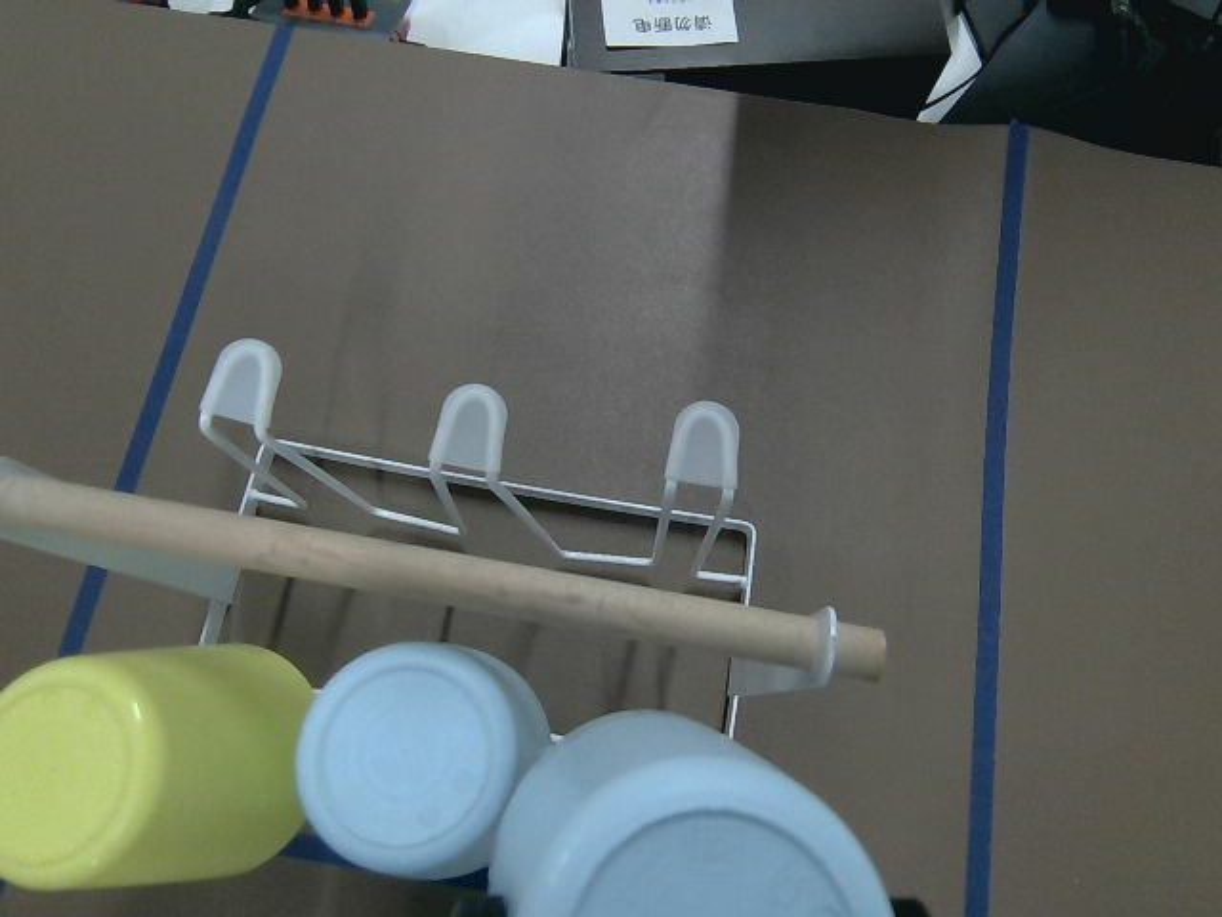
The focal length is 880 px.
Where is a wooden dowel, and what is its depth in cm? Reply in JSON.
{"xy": [375, 564], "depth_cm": 22.5}
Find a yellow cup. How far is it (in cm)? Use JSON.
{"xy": [146, 759], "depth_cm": 22.4}
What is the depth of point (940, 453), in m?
0.42
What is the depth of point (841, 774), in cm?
37.9
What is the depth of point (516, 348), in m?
0.43
